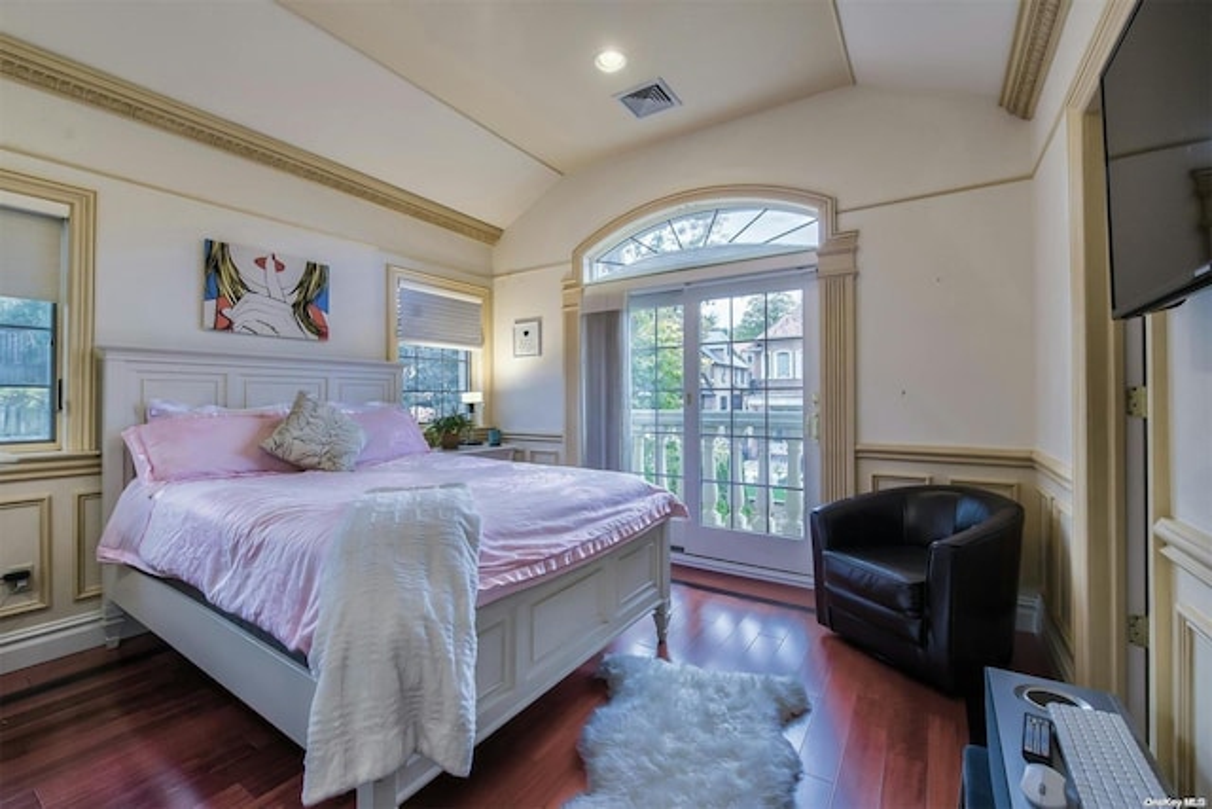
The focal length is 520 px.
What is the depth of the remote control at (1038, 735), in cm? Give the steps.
Edge pixels: (1037, 714), (1037, 762)
Real size parallel to the image plane ≈ 10.2 cm
Size in pixels = 762 - 714 = 48 px
Distance = focal length * real size / size in pixels = 520 * 10.2 / 48 = 110.5 cm
